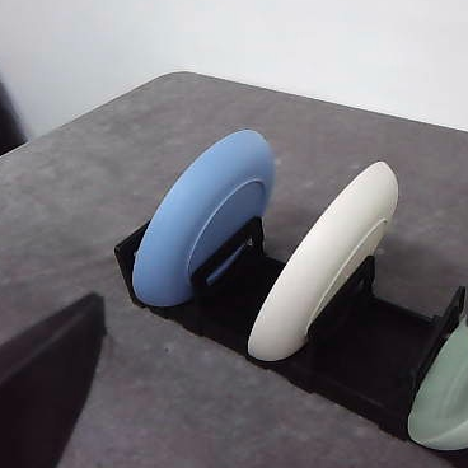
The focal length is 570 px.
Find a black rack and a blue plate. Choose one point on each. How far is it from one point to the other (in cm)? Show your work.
Black rack: at (370, 351), depth ≈ 53.0 cm
Blue plate: at (220, 192), depth ≈ 51.0 cm
Offset across the image ≈ 20.0 cm
Depth offset = 53.0 - 51.0 = 2.0 cm
Distance = sqrt(offset across the image^2 + depth offset^2) = sqrt(20.0^2 + 2.0^2) = 20.1 cm
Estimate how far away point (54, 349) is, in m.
0.099
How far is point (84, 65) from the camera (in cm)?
138.4
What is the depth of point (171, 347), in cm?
56.9
